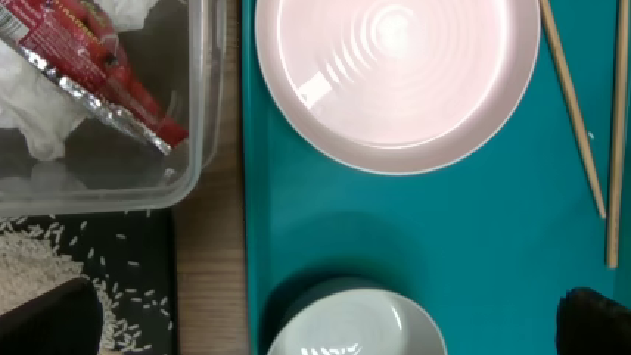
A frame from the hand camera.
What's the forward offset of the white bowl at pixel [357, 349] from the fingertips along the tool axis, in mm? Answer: Approx. 171 mm
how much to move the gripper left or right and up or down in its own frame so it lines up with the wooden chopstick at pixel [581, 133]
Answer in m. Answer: 0.184 m right, 0.080 m down
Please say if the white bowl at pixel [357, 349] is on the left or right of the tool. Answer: Right
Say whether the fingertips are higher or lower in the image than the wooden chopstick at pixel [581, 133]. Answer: Lower
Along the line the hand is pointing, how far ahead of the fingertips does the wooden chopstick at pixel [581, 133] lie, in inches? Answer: Approx. 9.7 in
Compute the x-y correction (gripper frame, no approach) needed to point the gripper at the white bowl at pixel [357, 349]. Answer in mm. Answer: 19 mm right, 217 mm down
